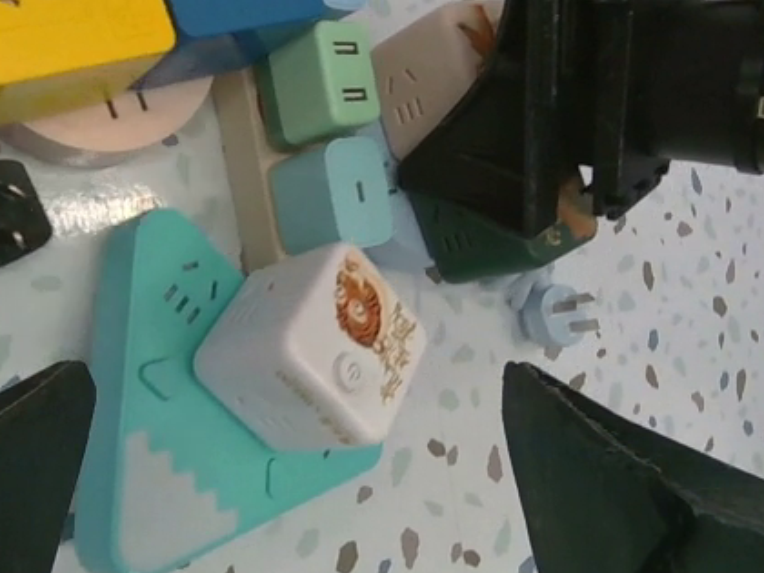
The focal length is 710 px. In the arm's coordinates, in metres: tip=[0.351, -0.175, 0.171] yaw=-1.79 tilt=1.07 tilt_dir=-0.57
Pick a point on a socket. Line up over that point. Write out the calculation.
Socket: at (179, 477)
Where the gripper would land: (123, 365)
Error right in the picture: about 0.022 m
Error up in the picture: about -0.040 m
Picture right, in the arm's axes = (cos(yaw), sin(yaw)) = (cos(-1.79), sin(-1.79)) = (-0.217, -0.976)
Picture up, in the arm's axes = (-sin(yaw), cos(yaw)) = (0.976, -0.217)
Move = error right * picture right + error up * picture up = 0.022 * (-0.217, -0.976) + (-0.040) * (0.976, -0.217) = (-0.044, -0.013) m
New position = tip + move = (0.351, -0.175) + (-0.044, -0.013) = (0.307, -0.188) m
Length of the move = sqrt((-0.044)^2 + (-0.013)^2) = 0.046 m
Lined up already (within 0.02 m)? 0.046 >= 0.02, so no
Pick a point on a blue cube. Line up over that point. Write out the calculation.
Blue cube: at (328, 190)
Where the gripper would land: (123, 365)
Error right in the picture: about 0.065 m
Error up in the picture: about 0.065 m
Picture right, in the arm's axes = (cos(yaw), sin(yaw)) = (cos(-1.79), sin(-1.79)) = (-0.217, -0.976)
Picture up, in the arm's axes = (-sin(yaw), cos(yaw)) = (0.976, -0.217)
Move = error right * picture right + error up * picture up = 0.065 * (-0.217, -0.976) + 0.065 * (0.976, -0.217) = (0.049, -0.078) m
New position = tip + move = (0.351, -0.175) + (0.049, -0.078) = (0.400, -0.253) m
Length of the move = sqrt(0.049^2 + (-0.078)^2) = 0.092 m
Lined up already (within 0.02 m)? 0.092 >= 0.02, so no
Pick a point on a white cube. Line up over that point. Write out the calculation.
White cube: at (311, 355)
Where the gripper would land: (123, 365)
Error right in the picture: about 0.045 m
Error up in the picture: about 0.004 m
Picture right, in the arm's axes = (cos(yaw), sin(yaw)) = (cos(-1.79), sin(-1.79)) = (-0.217, -0.976)
Picture up, in the arm's axes = (-sin(yaw), cos(yaw)) = (0.976, -0.217)
Move = error right * picture right + error up * picture up = 0.045 * (-0.217, -0.976) + 0.004 * (0.976, -0.217) = (-0.006, -0.045) m
New position = tip + move = (0.351, -0.175) + (-0.006, -0.045) = (0.345, -0.220) m
Length of the move = sqrt((-0.006)^2 + (-0.045)^2) = 0.045 m
Lined up already (within 0.02 m)? 0.045 >= 0.02, so no
